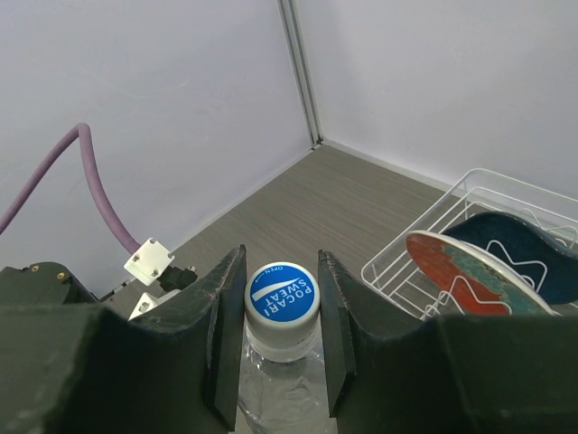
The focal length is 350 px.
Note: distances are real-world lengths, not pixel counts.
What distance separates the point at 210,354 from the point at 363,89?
81.2 cm

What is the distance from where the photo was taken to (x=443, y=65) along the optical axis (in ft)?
2.040

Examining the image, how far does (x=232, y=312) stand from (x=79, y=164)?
0.714m

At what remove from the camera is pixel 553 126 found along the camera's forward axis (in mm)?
542

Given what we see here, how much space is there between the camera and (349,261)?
2.214 ft

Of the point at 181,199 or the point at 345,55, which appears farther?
the point at 181,199

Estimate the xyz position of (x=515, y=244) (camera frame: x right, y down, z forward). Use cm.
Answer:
(31.9, 4.0, 49.7)

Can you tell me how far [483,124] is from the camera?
0.628m

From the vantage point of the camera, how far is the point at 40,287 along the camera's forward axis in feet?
0.688

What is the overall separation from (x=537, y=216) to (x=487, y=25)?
1.096 ft

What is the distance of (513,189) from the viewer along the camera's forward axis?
25.44 inches

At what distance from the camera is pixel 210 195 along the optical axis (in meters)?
0.911

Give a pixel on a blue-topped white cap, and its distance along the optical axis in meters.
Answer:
(282, 294), 0.131 meters

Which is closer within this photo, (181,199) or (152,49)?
(152,49)

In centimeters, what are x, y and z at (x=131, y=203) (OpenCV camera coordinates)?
(-35.4, -2.8, 78.5)

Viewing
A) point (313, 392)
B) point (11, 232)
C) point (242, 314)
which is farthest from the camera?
point (11, 232)

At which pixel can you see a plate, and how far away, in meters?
(470,271), 0.462 meters

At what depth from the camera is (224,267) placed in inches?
4.71

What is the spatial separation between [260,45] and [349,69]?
0.217m

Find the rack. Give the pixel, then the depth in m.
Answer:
(470, 203), 0.699 m
